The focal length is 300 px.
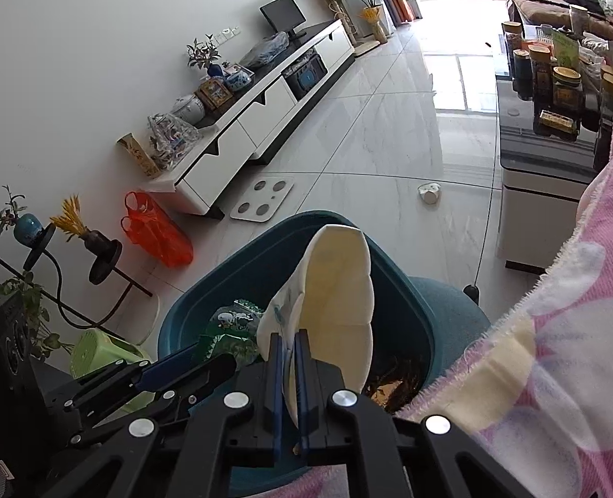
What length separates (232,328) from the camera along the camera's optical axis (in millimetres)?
184

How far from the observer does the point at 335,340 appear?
13.1cm

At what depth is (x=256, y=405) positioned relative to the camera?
7.7 centimetres

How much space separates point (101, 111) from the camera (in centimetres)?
111.6

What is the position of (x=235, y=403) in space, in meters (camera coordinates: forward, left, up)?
(0.073, 0.019, -0.042)

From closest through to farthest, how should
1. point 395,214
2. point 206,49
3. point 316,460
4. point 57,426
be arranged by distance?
point 316,460
point 57,426
point 395,214
point 206,49

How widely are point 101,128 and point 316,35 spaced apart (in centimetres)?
151.4

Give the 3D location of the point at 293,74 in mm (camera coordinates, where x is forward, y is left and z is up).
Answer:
(1611, 62, 1058)

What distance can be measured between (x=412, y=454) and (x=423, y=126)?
1.491m

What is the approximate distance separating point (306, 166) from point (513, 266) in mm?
1026

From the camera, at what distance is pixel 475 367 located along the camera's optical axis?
0.293 ft

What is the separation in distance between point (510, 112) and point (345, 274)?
0.801 m

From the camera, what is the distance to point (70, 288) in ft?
3.695

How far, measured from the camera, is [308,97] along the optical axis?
173.6 cm

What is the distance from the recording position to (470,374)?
88mm

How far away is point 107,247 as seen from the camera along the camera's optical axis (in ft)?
3.653

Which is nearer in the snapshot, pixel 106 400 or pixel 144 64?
pixel 106 400

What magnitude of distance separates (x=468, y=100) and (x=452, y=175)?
633mm

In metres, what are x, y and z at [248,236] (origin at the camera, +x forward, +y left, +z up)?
(1.286, 0.247, 0.056)

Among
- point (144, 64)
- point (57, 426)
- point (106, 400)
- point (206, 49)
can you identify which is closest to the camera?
point (57, 426)

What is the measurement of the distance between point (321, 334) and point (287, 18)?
8.013ft

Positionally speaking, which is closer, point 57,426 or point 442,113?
point 57,426

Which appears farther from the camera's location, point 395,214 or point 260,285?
point 395,214
